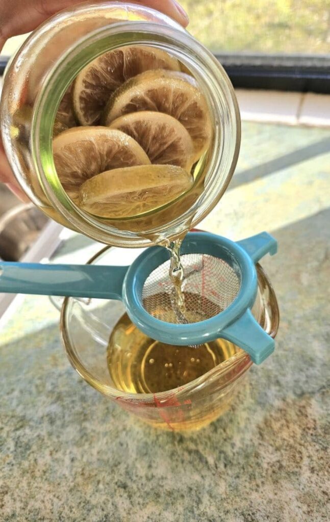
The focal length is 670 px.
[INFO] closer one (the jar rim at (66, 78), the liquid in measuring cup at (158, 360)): the jar rim
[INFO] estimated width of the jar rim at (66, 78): 0.082 m
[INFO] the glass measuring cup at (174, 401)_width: 0.082 m
